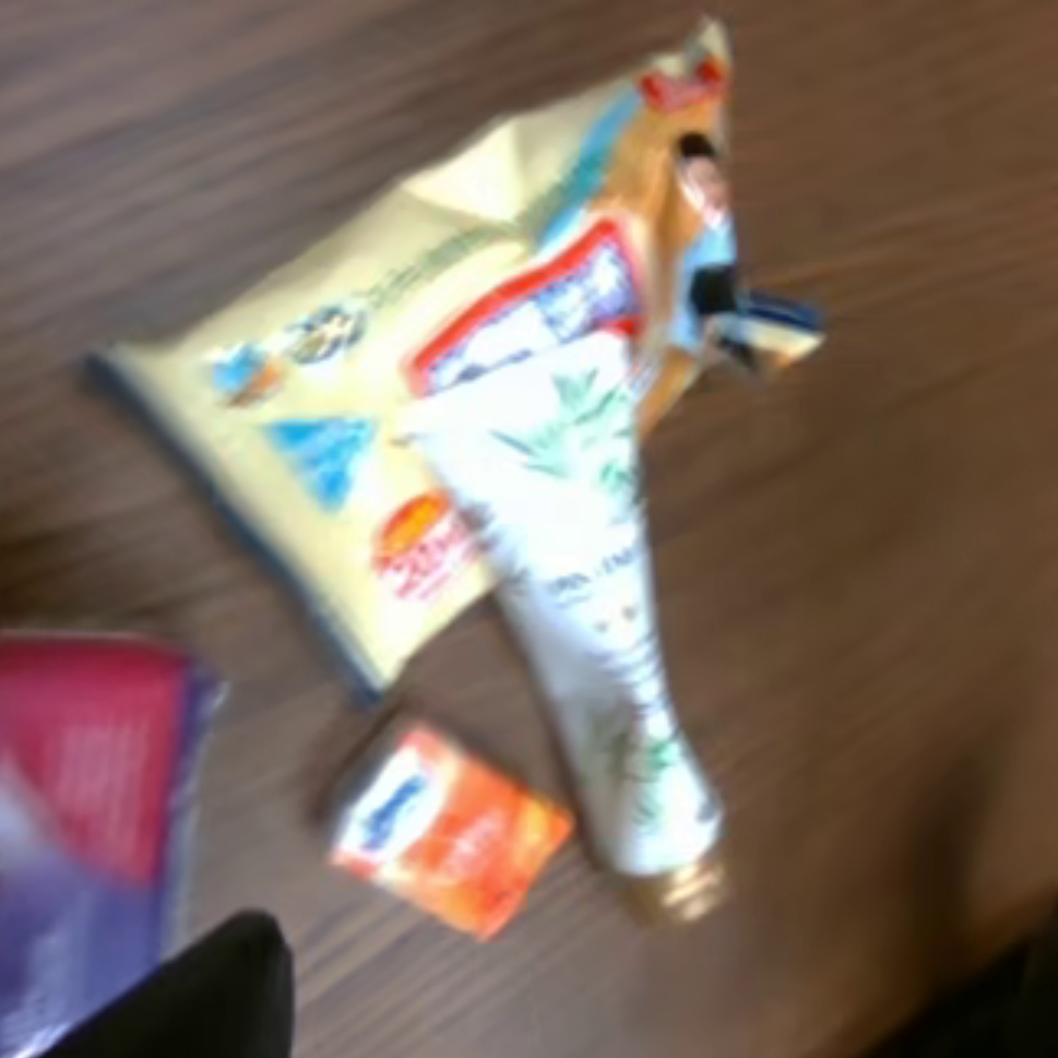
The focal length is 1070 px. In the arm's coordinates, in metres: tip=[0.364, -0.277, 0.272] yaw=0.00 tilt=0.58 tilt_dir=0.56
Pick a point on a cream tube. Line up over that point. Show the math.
Cream tube: at (525, 437)
Where the gripper would land: (209, 568)
Offset right in the picture: about 0.090 m
Offset up in the picture: about 0.042 m
Picture right, in the arm's axes = (cos(yaw), sin(yaw)) = (cos(0.00), sin(0.00)) = (1.000, 0.000)
Picture up, in the arm's axes = (-sin(yaw), cos(yaw)) = (0.000, 1.000)
Move = offset right * picture right + offset up * picture up = 0.090 * (1.000, 0.000) + 0.042 * (0.000, 1.000) = (0.090, 0.042) m
Target = tip + move = (0.364, -0.277) + (0.090, 0.042) = (0.454, -0.235) m
Length of the move = sqrt(0.090^2 + 0.042^2) = 0.099 m
Lined up to begin with (within 0.02 m)? 0.099 >= 0.02, so no
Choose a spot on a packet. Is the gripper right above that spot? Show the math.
Packet: at (555, 234)
Where the gripper would land: (209, 568)
Offset right in the picture: about 0.098 m
Offset up in the picture: about 0.104 m
Picture right, in the arm's axes = (cos(yaw), sin(yaw)) = (cos(0.00), sin(0.00)) = (1.000, 0.000)
Picture up, in the arm's axes = (-sin(yaw), cos(yaw)) = (0.000, 1.000)
Move = offset right * picture right + offset up * picture up = 0.098 * (1.000, 0.000) + 0.104 * (0.000, 1.000) = (0.098, 0.104) m
Target = tip + move = (0.364, -0.277) + (0.098, 0.104) = (0.462, -0.173) m
Length of the move = sqrt(0.098^2 + 0.104^2) = 0.143 m
Lined up (within 0.02 m)? 0.143 >= 0.02, so no
